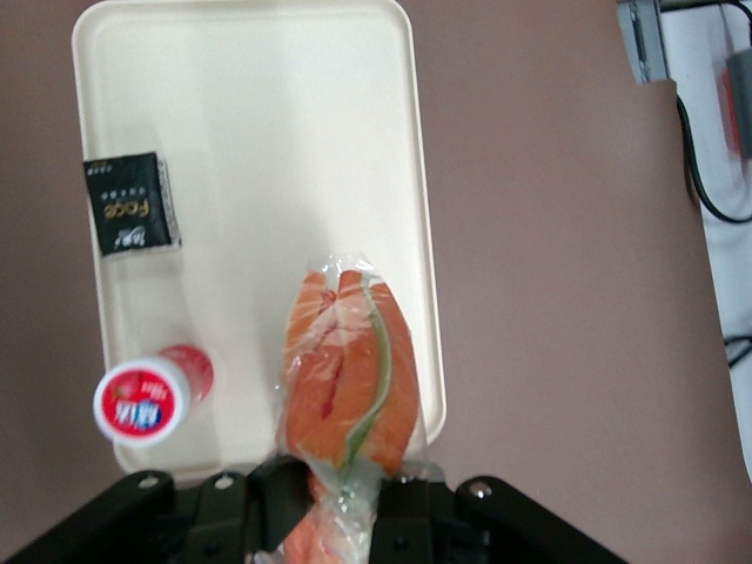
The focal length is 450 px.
**Question:** Stitching this image onto the right end of a panorama, would the red-lidded cup sit nearer the stitch line than the far edge?
**Answer:** Yes.

**Question:** Suppose the red-lidded cup and a cup placed at the exact middle of the image trade positions. Which way does the cup travel, left or right?
**Answer:** Left.

